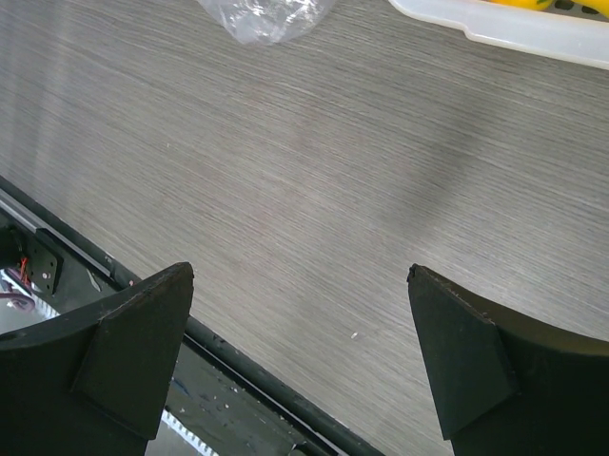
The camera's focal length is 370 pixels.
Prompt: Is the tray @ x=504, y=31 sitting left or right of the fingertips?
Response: Right, as far as I can tell.

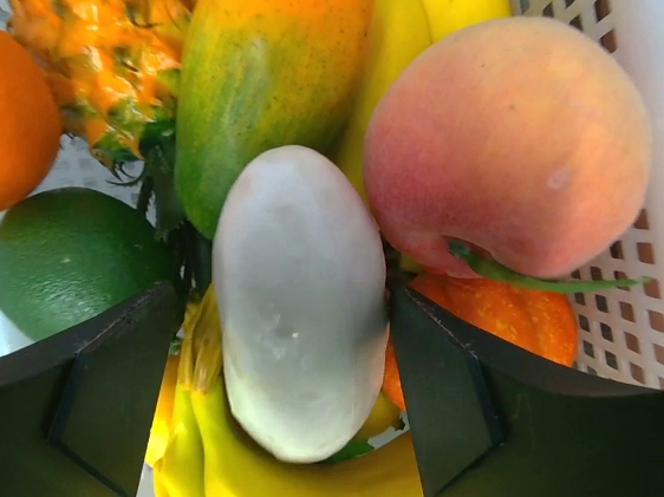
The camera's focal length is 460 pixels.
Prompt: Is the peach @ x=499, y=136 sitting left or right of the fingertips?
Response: Right, as far as I can tell.

